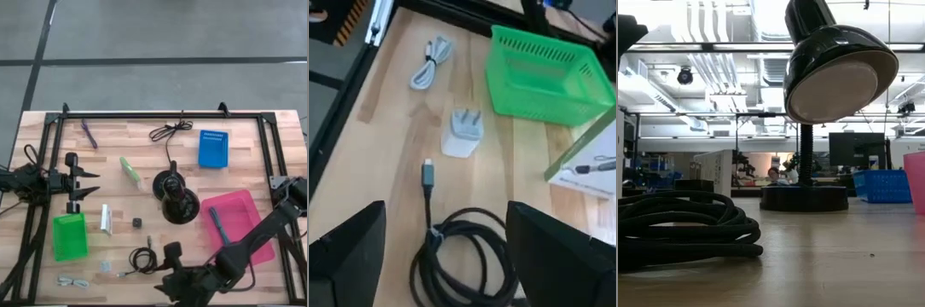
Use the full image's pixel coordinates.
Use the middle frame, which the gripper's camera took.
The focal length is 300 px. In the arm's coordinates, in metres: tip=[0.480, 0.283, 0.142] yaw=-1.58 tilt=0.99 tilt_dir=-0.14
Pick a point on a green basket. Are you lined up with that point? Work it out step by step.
Green basket: pixel (552, 67)
Where the gripper would land if lowered straight down: (399, 300)
Gap right in the image ≈ 0.196 m
Gap up in the image ≈ 0.305 m
Image right, in the arm's axes = (cos(yaw), sin(yaw)) = (cos(-1.58), sin(-1.58)) = (-0.009, -1.000)
Image up, in the arm's axes = (-sin(yaw), cos(yaw)) = (1.000, -0.009)
Move = gap right * image right + gap up * image up = 0.196 * (-0.009, -1.000) + 0.305 * (1.000, -0.009) = (0.303, -0.199) m
New position = tip + move = (0.480, 0.283) + (0.303, -0.199) = (0.783, 0.084) m
Distance to move = sqrt(0.303^2 + (-0.199)^2) = 0.363 m
Lined up (within 0.02 m)? 0.363 >= 0.02, so no
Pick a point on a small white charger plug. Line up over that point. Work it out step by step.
Small white charger plug: pixel (462, 131)
Where the gripper would land if lowered straight down: (399, 300)
Gap right in the image ≈ 0.049 m
Gap up in the image ≈ 0.147 m
Image right, in the arm's axes = (cos(yaw), sin(yaw)) = (cos(-1.58), sin(-1.58)) = (-0.009, -1.000)
Image up, in the arm's axes = (-sin(yaw), cos(yaw)) = (1.000, -0.009)
Move = gap right * image right + gap up * image up = 0.049 * (-0.009, -1.000) + 0.147 * (1.000, -0.009) = (0.147, -0.050) m
New position = tip + move = (0.480, 0.283) + (0.147, -0.050) = (0.627, 0.233) m
Distance to move = sqrt(0.147^2 + (-0.050)^2) = 0.155 m
Lined up to begin with (within 0.02 m)? 0.155 >= 0.02, so no
